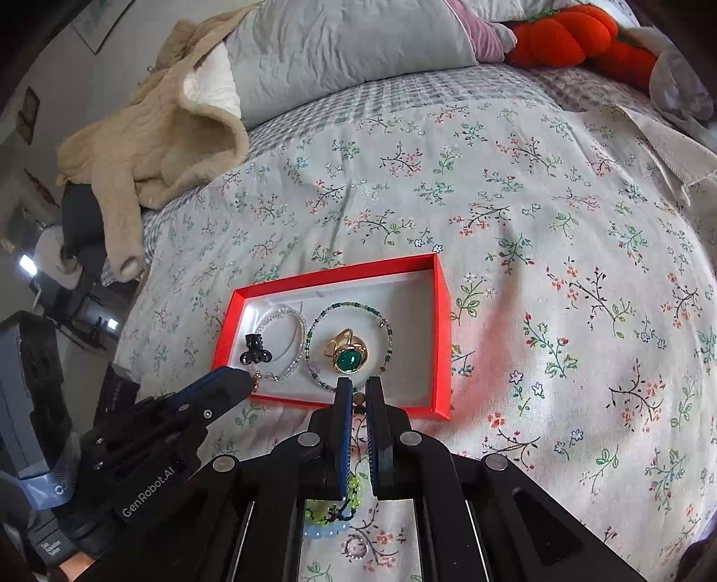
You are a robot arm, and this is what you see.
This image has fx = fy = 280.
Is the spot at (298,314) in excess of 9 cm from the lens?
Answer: yes
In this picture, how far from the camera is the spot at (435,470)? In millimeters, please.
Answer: approx. 64 mm
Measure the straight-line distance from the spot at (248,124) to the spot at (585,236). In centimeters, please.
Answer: approx. 76.9 cm
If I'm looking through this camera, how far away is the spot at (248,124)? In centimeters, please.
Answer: approx. 56.6 cm
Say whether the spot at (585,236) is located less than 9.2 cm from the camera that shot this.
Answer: no
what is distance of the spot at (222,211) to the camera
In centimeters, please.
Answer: approx. 43.6 cm
